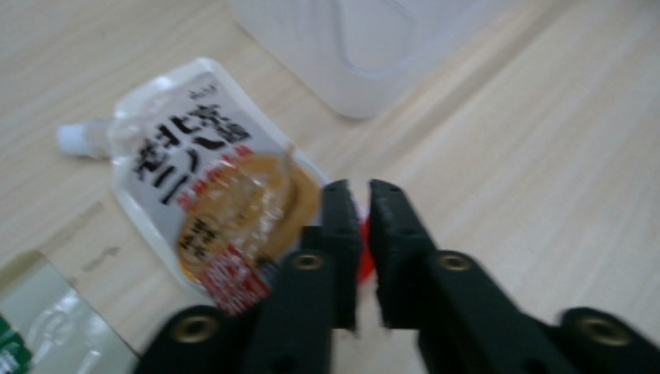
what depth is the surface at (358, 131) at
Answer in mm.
about 199 millimeters

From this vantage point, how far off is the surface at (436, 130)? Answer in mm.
about 200 millimeters

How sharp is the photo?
The photo is rather blurry, with soft edges and hard-to-read print.

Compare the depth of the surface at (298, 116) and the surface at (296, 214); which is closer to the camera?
the surface at (296, 214)

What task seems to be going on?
Possibly picking up items from a table

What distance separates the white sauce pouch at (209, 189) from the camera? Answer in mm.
about 165 millimeters

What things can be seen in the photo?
A printed pouch with a white cap, a translucent plastic container, part of a pale packet with a green label, something red partly hidden, and black gripper fingers on a light wood-look surface.

